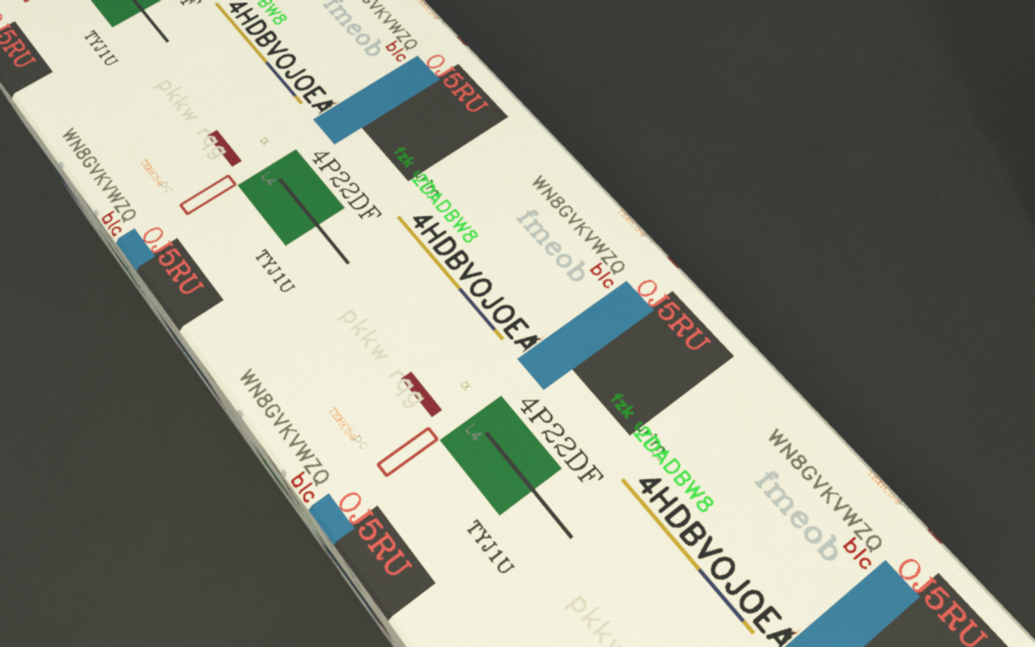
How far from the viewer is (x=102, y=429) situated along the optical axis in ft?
0.838

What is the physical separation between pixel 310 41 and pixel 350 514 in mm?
88

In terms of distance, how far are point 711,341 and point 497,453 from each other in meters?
0.038

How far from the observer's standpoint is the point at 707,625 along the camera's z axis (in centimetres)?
16.3

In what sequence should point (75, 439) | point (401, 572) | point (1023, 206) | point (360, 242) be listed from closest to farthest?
point (401, 572) → point (360, 242) → point (75, 439) → point (1023, 206)

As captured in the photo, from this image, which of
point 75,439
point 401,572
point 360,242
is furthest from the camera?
point 75,439

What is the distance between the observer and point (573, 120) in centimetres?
29.0

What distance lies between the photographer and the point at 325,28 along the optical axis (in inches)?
8.26

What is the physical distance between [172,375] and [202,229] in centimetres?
7.9

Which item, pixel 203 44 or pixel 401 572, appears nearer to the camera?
pixel 401 572

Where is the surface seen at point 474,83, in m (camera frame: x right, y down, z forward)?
(-0.008, -0.042, 0.204)

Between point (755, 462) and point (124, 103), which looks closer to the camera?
point (755, 462)

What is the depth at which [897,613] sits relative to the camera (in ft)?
0.537

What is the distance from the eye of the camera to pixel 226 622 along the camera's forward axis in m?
0.237

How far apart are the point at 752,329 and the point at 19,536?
0.545ft

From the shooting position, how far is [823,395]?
258 millimetres

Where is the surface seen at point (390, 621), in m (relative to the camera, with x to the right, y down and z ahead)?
(-0.018, 0.042, 0.164)

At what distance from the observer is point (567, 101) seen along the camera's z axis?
29.3 centimetres

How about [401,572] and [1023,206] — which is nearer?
[401,572]

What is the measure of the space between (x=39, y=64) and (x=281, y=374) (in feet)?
0.254

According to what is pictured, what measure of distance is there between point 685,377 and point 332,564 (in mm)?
99

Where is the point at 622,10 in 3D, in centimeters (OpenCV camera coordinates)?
(2.8, -8.2, 30.5)

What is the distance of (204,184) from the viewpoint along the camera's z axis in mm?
196
